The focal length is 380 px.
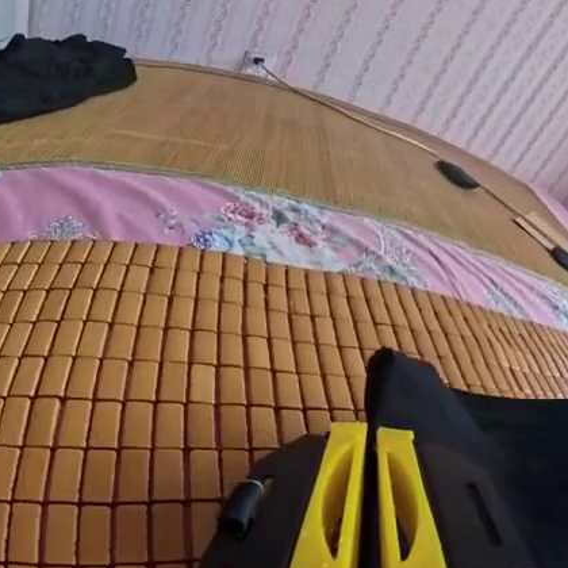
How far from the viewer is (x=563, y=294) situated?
0.747 metres

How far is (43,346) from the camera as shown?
317 mm

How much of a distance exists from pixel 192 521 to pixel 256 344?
182mm

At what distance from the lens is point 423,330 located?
46.6 cm

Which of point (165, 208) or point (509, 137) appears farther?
point (509, 137)

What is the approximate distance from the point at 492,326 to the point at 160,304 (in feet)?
1.520

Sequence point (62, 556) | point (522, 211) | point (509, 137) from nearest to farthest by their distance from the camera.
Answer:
point (62, 556) → point (522, 211) → point (509, 137)

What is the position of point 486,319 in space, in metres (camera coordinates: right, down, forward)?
(0.305, 0.041, 0.534)

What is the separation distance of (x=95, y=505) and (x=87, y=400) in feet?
0.290

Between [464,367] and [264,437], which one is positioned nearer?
[264,437]

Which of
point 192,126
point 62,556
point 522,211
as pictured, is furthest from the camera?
point 522,211

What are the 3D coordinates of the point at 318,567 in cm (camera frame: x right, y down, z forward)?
(0.5, 5.5, 6.2)

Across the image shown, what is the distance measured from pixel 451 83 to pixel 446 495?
1683mm

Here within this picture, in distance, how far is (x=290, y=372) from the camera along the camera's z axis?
35.7 cm

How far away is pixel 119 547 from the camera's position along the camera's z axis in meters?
0.202

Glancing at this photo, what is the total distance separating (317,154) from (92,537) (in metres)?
0.804

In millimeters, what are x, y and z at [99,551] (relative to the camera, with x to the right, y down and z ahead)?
(-132, 156, 197)

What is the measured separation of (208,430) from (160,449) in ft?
0.136

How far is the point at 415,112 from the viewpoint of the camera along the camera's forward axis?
147.7 centimetres

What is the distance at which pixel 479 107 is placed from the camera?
143.9 cm

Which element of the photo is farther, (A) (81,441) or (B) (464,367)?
(B) (464,367)

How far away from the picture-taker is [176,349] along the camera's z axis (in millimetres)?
347

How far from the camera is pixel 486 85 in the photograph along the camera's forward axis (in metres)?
1.377
